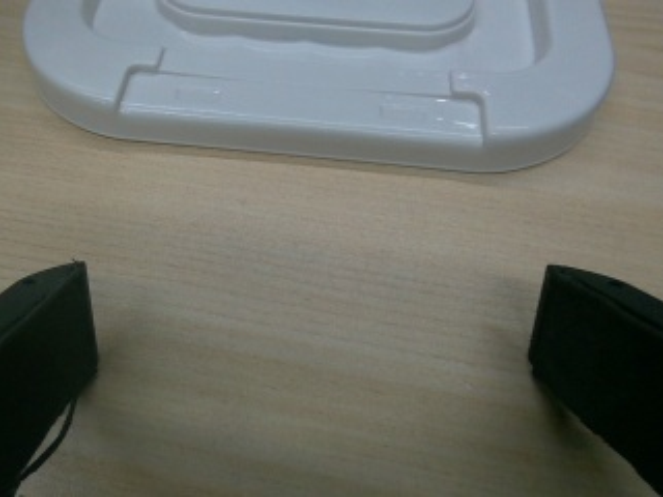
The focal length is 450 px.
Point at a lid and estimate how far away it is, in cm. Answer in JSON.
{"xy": [320, 94], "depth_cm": 12.0}
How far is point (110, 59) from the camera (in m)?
0.124
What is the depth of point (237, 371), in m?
0.099
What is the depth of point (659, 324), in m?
0.062
